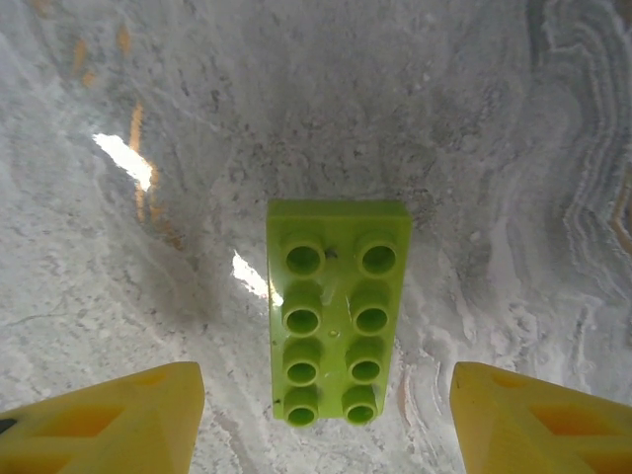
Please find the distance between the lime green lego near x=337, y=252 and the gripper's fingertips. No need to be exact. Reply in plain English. The separation between the fingertips and the lime green lego measures 33mm.
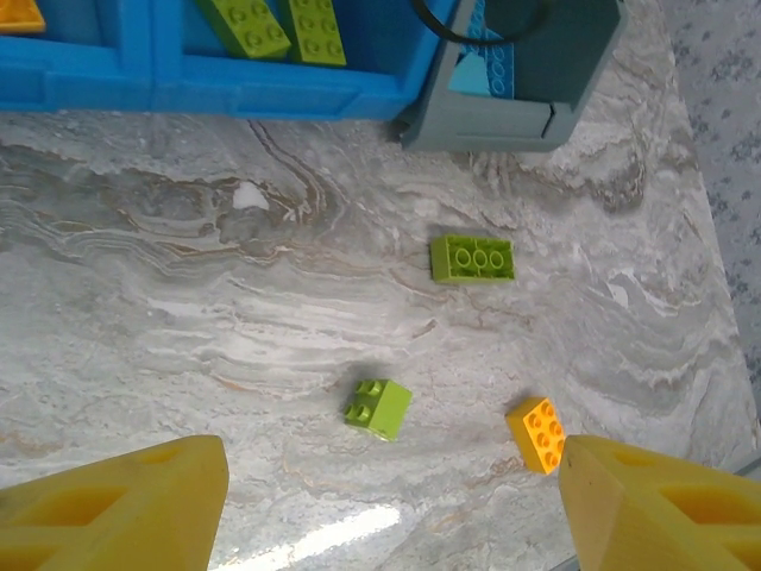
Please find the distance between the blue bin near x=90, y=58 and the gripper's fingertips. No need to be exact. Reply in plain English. The separation between the fingertips and the blue bin near x=90, y=58 measures 215mm.
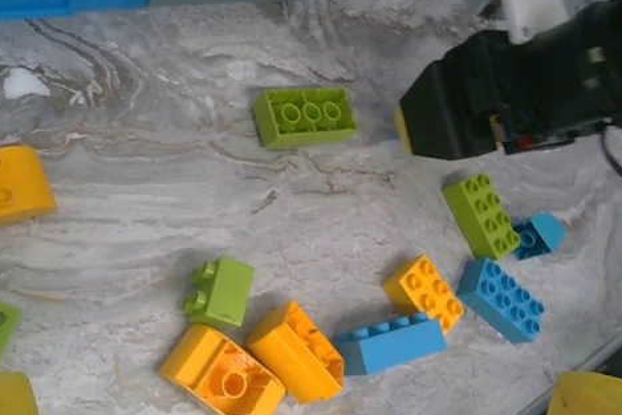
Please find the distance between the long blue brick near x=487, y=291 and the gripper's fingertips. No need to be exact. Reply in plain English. The separation between the fingertips and the long blue brick near x=487, y=291 measures 303mm.
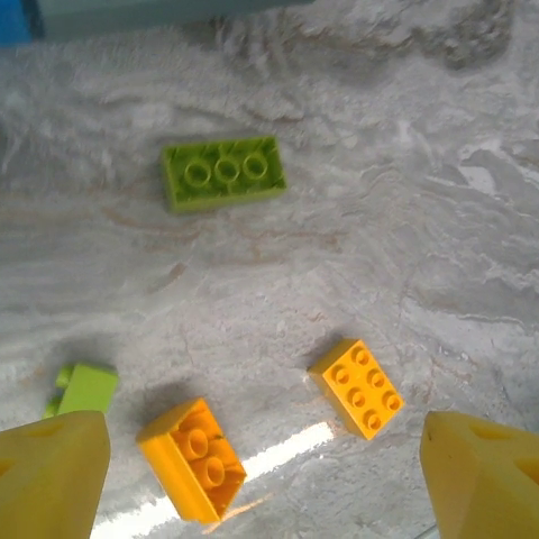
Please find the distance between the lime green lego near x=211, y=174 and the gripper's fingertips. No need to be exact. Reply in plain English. The separation between the fingertips and the lime green lego near x=211, y=174 measures 167mm.
